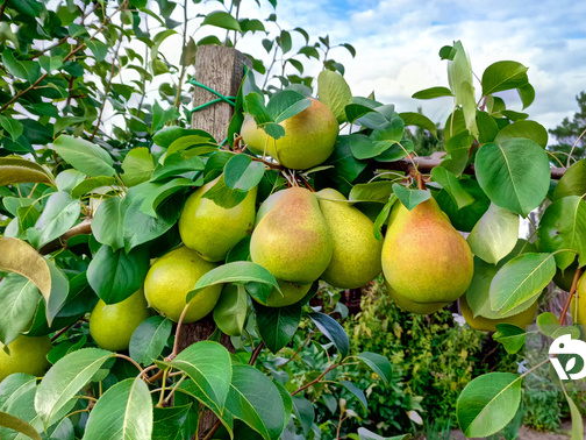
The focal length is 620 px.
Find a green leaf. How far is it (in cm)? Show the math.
Position in the image: (463, 86)
Opposite edges: (455, 42), (474, 137)
Apparent span = sqrt((474 - 455)^2 + (137 - 42)^2) = 97 px
Real span: about 8.1 cm
Depth = focal length * real span / apparent span = 620 * 8.1 / 97 = 51.8 cm
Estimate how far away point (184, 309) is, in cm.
50.9
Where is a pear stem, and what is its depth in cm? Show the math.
Position in the image: (570, 297)
Opposite edges: (561, 324), (579, 268)
Apparent span = sqrt((579 - 561)^2 + (324 - 268)^2) = 59 px
Real span: about 4.5 cm
Depth = focal length * real span / apparent span = 620 * 4.5 / 59 = 47.3 cm
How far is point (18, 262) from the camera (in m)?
0.476
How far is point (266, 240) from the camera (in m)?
0.475
